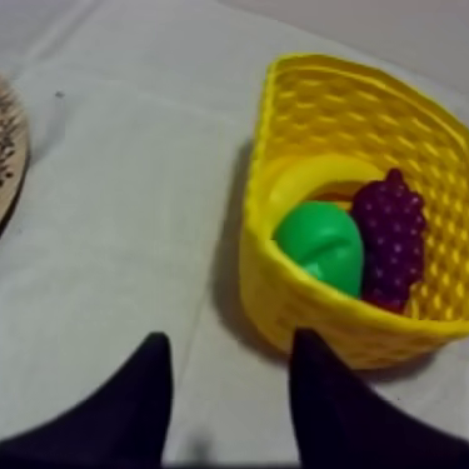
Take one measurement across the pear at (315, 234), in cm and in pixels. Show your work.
Physical size ≈ 6.2 cm
Opposite edges: (286, 215), (363, 266)
Size in the image = √((363 − 286)² + (266 − 215)²) = 92 px
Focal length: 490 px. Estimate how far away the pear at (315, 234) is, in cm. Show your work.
Depth = focal length × physical size ÷ size in the image = 490 × 6.2 ÷ 92 = 33.0 cm
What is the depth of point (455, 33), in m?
0.54
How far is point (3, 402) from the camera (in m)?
0.25
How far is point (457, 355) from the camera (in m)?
0.36
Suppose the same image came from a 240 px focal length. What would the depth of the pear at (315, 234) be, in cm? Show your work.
Depth = focal length × physical size ÷ size in the image = 240 × 6.2 ÷ 92 = 16.2 cm
